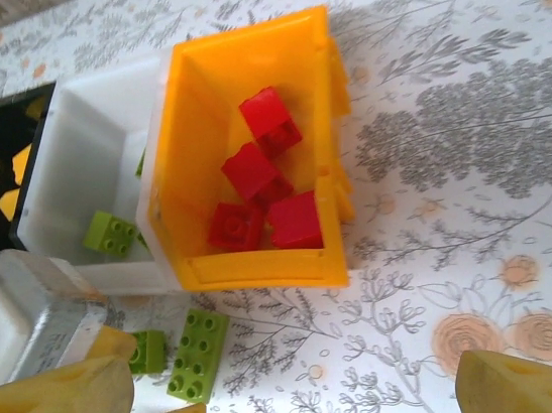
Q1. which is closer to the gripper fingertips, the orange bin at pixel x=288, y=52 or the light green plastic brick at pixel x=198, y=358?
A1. the light green plastic brick

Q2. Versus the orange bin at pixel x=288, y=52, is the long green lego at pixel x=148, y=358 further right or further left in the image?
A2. left

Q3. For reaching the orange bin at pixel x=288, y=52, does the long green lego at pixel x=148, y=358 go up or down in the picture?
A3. up

